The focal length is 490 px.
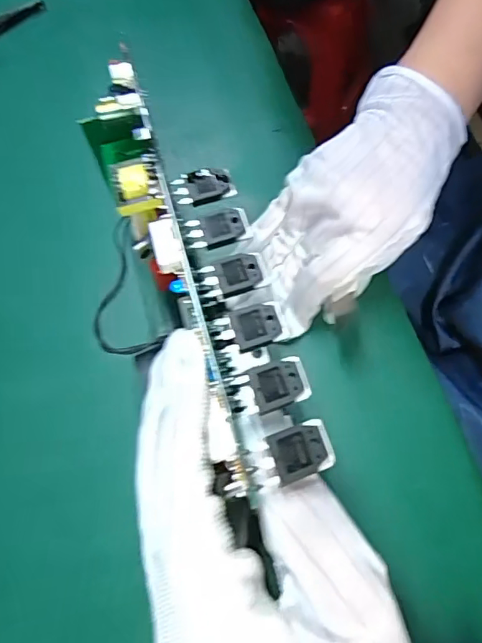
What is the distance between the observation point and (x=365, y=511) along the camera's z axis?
0.882ft

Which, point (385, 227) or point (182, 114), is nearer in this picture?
point (385, 227)

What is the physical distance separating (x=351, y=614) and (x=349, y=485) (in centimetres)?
11.9

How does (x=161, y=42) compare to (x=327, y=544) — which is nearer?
(x=327, y=544)

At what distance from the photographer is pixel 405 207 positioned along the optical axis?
0.26m

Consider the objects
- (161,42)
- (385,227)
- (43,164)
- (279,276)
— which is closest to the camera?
(385,227)

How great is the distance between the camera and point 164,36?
1.376 feet

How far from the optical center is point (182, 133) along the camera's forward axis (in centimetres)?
37.2

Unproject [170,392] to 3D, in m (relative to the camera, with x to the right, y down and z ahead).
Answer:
(-0.023, 0.022, 0.183)

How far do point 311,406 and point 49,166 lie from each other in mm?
260

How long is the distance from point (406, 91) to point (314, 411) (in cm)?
19.4

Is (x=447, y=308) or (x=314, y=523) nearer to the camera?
(x=314, y=523)

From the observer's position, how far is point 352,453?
28.1 centimetres

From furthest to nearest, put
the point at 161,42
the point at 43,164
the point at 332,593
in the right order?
the point at 161,42 > the point at 43,164 > the point at 332,593

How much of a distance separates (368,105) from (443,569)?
255mm

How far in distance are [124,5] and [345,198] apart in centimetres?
33.8

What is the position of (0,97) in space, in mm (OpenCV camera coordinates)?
(-186, -177, 386)

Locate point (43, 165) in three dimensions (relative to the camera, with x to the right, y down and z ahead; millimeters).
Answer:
(-145, -119, 375)

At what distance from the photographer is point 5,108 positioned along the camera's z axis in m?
0.38

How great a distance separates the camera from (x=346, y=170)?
26.0 cm

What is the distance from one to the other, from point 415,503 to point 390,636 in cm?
12.5

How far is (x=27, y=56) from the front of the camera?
0.40 m

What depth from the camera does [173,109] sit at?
38.2 centimetres
